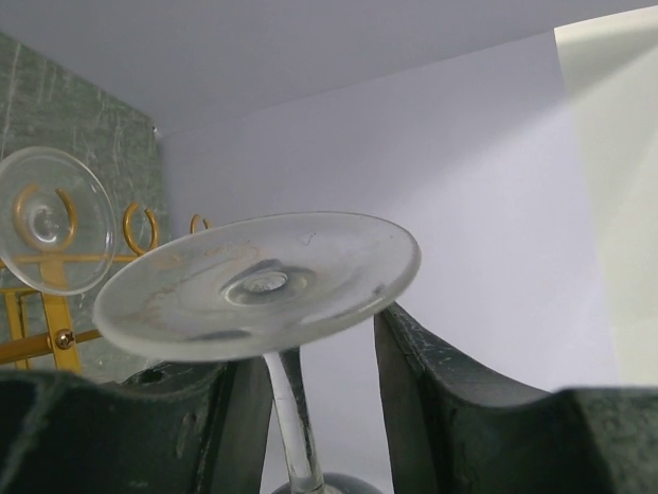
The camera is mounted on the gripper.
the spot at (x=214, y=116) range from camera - 935mm
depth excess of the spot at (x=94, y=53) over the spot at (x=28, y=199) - 495mm
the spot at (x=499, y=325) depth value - 825mm
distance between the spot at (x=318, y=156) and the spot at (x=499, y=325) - 515mm
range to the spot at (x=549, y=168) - 817mm
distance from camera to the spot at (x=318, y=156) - 905mm
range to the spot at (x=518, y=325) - 819mm
